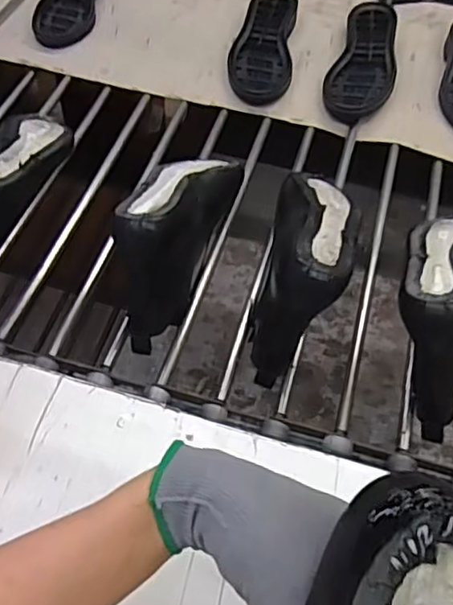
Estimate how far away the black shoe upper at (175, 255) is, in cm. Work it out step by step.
Edge pixels: (214, 158), (132, 351)
True size ≈ 21.4 cm
Size in pixels = √((214 − 132)² + (351 − 158)²) = 210 px
Focal length ≈ 610 px
Depth = focal length × true size ÷ size in pixels = 610 × 21.4 ÷ 210 = 62.2 cm
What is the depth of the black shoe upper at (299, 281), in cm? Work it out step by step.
Edge pixels: (314, 176), (269, 389)
True size ≈ 21.4 cm
Size in pixels = √((314 − 269)² + (389 − 176)²) = 218 px
Depth = focal length × true size ÷ size in pixels = 610 × 21.4 ÷ 218 = 59.9 cm
